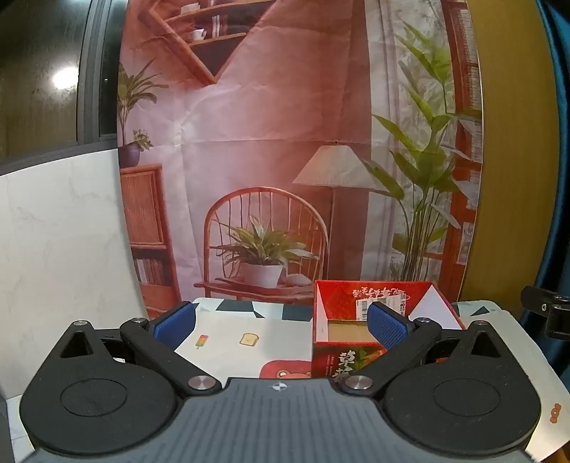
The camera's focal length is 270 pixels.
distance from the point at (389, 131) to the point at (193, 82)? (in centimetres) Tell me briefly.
roughly 59.9 cm
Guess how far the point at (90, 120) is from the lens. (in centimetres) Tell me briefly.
I'd estimate 94.3 cm.
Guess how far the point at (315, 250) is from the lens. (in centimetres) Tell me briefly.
80.9 cm or so.
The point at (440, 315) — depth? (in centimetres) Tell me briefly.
Maybe 47.1 cm.
